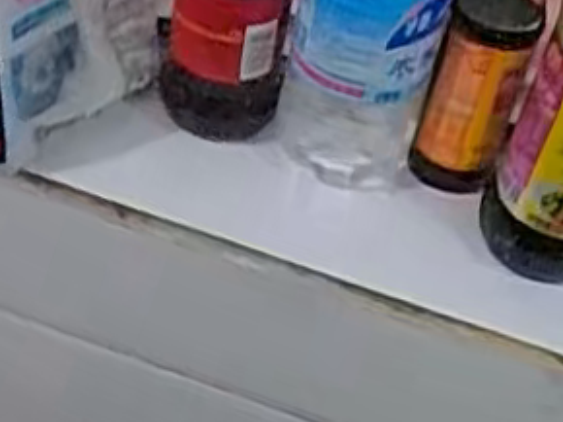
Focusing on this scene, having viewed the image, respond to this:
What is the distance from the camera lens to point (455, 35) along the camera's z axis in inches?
20.63

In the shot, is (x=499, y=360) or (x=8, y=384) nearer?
(x=499, y=360)

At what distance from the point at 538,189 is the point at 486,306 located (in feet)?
0.207

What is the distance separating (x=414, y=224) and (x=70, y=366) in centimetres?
22.9

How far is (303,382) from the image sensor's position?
606 mm

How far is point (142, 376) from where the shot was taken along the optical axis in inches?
25.50

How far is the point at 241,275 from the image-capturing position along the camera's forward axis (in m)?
0.560

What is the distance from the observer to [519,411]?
0.566m

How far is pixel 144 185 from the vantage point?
0.558 metres

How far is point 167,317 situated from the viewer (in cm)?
60.4

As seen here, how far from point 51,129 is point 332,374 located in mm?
192

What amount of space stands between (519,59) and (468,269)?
0.339 feet

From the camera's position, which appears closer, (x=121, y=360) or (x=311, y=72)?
(x=311, y=72)

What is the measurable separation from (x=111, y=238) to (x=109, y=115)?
0.211ft

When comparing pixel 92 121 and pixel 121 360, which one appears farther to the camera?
pixel 121 360

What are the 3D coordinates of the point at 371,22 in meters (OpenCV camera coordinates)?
(0.039, -0.082, 0.493)

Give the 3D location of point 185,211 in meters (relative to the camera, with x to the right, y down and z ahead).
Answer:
(-0.047, 0.000, 0.551)

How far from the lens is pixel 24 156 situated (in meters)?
0.555

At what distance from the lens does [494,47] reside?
0.524 m

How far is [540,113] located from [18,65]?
0.237 metres

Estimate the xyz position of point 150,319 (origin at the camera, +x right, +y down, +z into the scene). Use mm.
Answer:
(-71, 59, 611)
